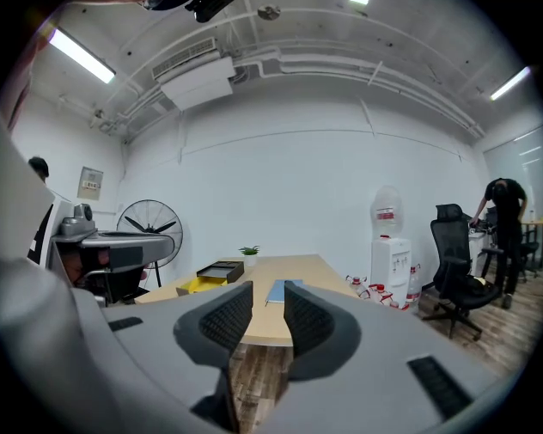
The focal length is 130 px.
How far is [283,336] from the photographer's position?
282 millimetres

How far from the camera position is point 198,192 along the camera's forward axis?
143.4 centimetres

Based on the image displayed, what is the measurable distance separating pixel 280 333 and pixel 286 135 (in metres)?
1.650

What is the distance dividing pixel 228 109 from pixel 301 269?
215.4 cm

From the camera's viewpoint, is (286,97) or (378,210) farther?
(286,97)

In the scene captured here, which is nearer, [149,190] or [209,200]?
[209,200]

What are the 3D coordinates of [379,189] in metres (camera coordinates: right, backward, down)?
(1.178, -1.172, -0.303)

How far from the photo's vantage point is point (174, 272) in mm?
1412

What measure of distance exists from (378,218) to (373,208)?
0.415 ft

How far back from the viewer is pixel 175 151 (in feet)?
5.040

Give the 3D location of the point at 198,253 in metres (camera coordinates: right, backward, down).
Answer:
(-0.855, -1.384, 0.425)

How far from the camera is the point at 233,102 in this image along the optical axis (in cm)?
149.1

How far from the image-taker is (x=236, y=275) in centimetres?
71.5

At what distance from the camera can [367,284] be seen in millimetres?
924

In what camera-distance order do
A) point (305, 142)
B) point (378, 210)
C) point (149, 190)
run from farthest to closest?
1. point (149, 190)
2. point (305, 142)
3. point (378, 210)

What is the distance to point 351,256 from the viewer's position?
1172 millimetres

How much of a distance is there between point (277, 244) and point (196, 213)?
3.321 ft

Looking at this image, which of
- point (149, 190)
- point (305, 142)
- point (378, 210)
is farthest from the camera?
point (149, 190)

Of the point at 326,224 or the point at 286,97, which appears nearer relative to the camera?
the point at 326,224

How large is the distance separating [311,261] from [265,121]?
163.8 cm

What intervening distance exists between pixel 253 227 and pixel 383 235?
1.303m

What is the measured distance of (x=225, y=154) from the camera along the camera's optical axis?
1424mm

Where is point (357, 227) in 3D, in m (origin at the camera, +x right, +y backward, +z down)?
(0.879, -1.184, 0.103)
